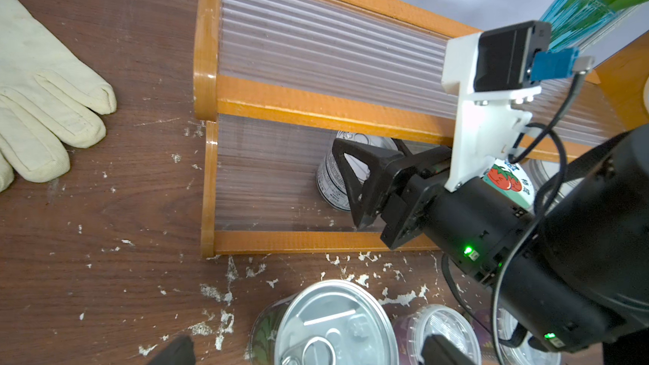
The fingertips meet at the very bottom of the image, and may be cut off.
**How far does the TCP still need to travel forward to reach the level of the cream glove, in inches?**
Approximately 7.7 inches.

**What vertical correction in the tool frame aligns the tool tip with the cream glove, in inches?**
2.7 inches up in the tool frame.

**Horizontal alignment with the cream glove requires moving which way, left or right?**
That's left.

